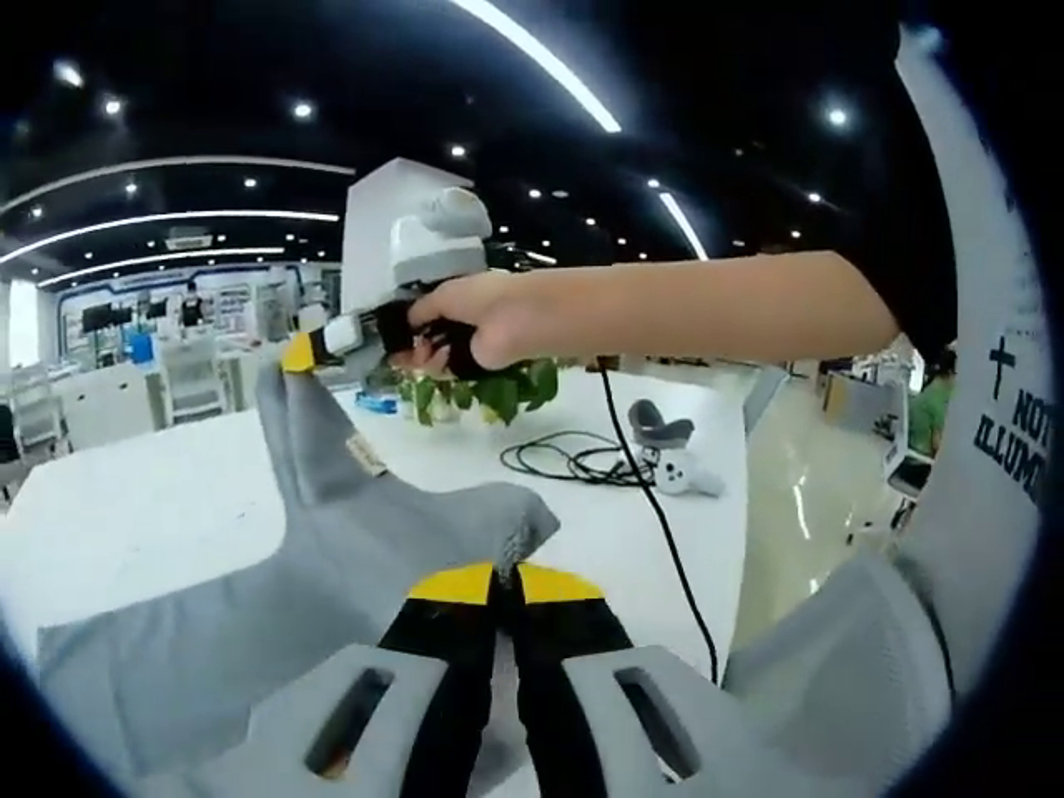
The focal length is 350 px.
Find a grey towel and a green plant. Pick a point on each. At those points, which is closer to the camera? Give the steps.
Grey towel: pixel (278, 624), depth ≈ 20.8 cm
Green plant: pixel (526, 386), depth ≈ 68.9 cm
Comparison: 20.8 < 68.9
Closer to the camera: grey towel
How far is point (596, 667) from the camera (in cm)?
5.5
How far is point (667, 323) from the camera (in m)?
0.173
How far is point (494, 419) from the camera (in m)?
0.751
